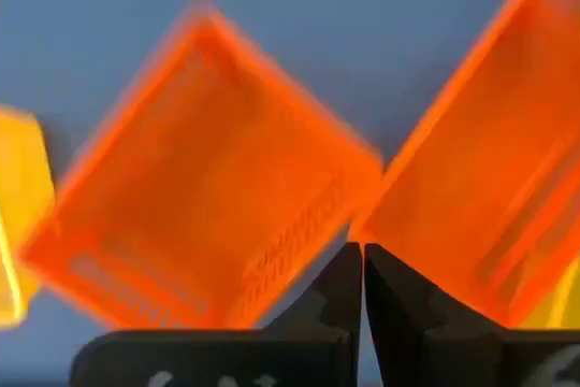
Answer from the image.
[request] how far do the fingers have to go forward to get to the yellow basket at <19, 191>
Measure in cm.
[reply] around 6.7 centimetres
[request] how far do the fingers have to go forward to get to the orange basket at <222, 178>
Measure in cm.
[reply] around 10.8 centimetres
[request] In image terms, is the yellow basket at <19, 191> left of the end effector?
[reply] yes
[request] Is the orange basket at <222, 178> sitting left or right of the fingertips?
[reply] left
